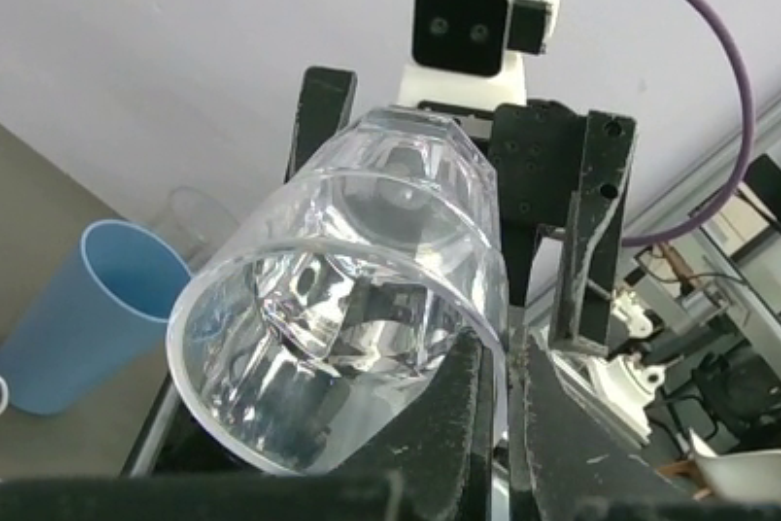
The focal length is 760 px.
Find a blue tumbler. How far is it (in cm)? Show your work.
Location: (100, 313)
Edges: (31, 411), (158, 237)
Size in pixels = √((158 − 31)² + (411 − 237)²) = 215 px
True size ≈ 14.5 cm
Distance = focal length × true size ÷ size in pixels = 760 × 14.5 ÷ 215 = 51.3 cm
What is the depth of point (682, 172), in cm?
85.0
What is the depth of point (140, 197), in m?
0.807
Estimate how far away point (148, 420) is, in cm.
59.8
